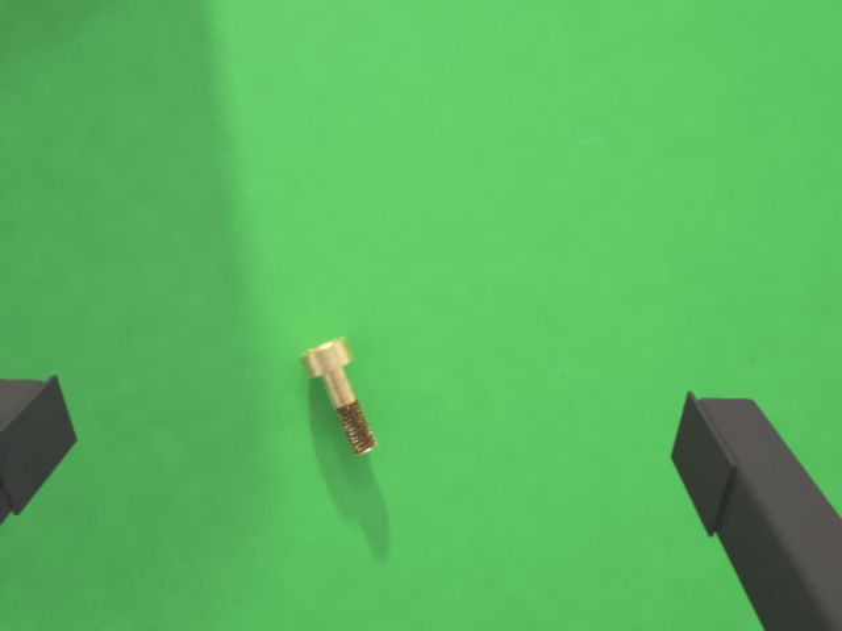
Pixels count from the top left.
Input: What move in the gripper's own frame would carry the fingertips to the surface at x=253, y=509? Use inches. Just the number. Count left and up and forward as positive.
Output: [1.7, -3.0, 2.1]
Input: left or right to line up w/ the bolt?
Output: left
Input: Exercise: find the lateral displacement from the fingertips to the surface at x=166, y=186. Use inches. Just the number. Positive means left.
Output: 2.8
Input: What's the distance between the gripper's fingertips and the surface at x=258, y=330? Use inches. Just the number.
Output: 3.7
